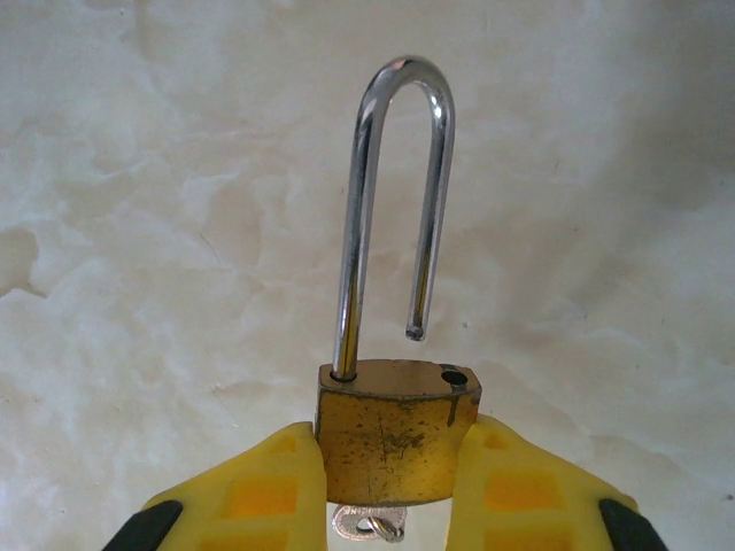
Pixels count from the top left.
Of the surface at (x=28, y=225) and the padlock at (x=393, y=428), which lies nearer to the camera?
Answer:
The padlock at (x=393, y=428).
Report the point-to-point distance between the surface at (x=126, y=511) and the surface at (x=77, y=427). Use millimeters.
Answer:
36 millimeters.
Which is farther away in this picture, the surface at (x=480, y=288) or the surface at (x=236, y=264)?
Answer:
The surface at (x=236, y=264).
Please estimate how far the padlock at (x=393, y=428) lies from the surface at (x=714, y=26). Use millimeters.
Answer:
106 millimeters.
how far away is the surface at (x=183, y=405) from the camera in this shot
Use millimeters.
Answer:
148 millimeters.
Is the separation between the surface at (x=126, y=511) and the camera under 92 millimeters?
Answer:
No.
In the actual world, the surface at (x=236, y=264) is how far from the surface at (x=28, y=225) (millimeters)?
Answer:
94 millimeters.
